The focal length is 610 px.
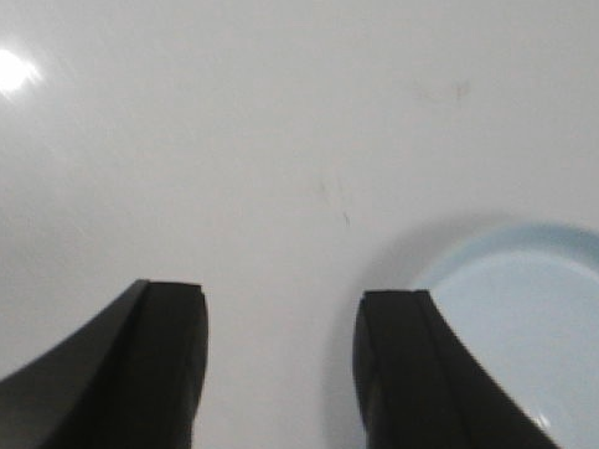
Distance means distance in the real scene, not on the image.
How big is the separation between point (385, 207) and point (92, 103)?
0.475 ft

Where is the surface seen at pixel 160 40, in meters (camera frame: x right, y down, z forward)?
(-0.066, -0.087, 0.283)

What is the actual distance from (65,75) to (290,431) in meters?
0.188

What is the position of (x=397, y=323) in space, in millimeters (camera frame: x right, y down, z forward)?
(17, 17, 104)

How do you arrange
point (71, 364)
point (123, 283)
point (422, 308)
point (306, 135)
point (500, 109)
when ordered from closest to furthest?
point (71, 364) → point (422, 308) → point (123, 283) → point (306, 135) → point (500, 109)

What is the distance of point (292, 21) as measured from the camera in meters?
0.297

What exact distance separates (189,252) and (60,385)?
0.196m

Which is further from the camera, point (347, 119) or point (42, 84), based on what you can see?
point (347, 119)

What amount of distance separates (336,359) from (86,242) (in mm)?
123

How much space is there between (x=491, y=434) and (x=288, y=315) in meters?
0.204

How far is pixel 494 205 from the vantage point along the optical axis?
1.003 ft

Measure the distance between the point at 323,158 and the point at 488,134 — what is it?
8.8cm

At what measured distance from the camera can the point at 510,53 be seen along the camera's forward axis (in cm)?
32.0

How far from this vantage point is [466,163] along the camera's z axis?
1.005 ft

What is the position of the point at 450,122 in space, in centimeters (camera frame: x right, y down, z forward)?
(7.7, -5.2, 30.8)

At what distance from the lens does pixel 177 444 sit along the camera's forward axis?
82mm

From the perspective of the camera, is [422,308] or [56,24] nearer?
[422,308]

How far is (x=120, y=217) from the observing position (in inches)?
10.63

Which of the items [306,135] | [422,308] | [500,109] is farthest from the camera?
[500,109]

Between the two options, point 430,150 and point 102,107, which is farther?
point 430,150

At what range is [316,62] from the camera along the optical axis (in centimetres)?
29.7

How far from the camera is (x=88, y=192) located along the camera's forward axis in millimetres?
268

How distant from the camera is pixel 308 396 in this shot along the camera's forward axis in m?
0.276
